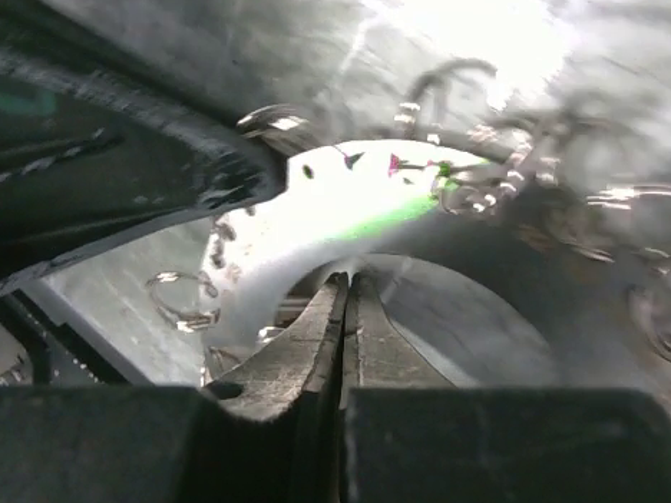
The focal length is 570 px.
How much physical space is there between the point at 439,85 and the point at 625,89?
3.6cm

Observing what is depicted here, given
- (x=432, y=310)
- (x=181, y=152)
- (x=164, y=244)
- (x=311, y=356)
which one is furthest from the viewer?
(x=164, y=244)

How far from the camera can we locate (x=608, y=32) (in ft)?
0.298

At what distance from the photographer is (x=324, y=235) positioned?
14.8 centimetres

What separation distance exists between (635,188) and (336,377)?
0.064m

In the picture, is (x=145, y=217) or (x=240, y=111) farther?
(x=240, y=111)

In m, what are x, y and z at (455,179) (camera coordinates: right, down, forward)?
(0.026, -0.015, 0.120)

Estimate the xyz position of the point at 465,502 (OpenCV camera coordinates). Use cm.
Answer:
(0.7, 1.3, 3.0)

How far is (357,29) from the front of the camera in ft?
0.389

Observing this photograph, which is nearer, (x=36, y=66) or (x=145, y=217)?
(x=36, y=66)

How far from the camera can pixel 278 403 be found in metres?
0.071

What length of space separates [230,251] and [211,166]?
0.047 meters

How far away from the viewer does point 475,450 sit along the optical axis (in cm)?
3.2

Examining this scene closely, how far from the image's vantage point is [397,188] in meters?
0.129

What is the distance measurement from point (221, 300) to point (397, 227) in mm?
72

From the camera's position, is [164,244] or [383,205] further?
[164,244]

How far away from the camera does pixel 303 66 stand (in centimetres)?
13.1

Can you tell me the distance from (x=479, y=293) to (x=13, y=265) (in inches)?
3.96

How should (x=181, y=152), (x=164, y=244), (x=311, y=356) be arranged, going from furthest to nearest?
(x=164, y=244) → (x=181, y=152) → (x=311, y=356)

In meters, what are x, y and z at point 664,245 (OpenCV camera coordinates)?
(0.062, -0.001, 0.102)

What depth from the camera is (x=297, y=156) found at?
14.1 cm

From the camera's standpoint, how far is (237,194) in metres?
0.132

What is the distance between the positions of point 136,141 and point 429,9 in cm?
6.5
